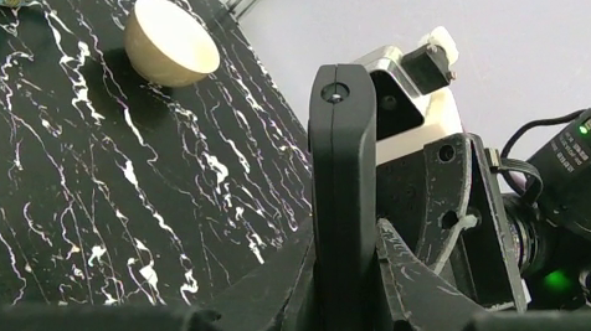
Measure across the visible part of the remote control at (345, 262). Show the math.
Actual size ≈ 1.3 cm
Opposite edges: (317, 262), (374, 262)
Size in the image = 374 - 317 = 57 px
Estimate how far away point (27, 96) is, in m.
0.43
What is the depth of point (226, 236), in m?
0.53
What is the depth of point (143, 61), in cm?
54.5
